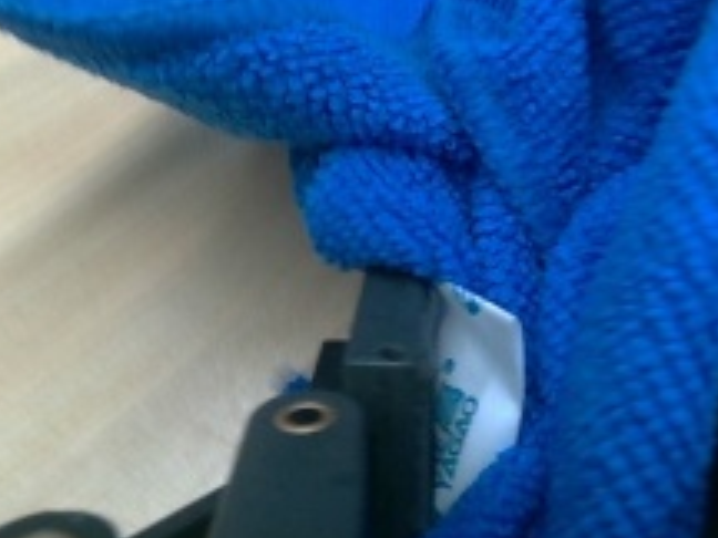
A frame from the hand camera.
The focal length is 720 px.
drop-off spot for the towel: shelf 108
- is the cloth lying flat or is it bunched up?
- it's bunched up in folds.
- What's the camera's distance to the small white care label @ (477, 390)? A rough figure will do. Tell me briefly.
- Close to 91 mm.
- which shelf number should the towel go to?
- shelf 108
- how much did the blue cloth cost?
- i can't tell the price of the cloth from the photo.
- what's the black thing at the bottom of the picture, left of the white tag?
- it looks like part of the robot's gripper.
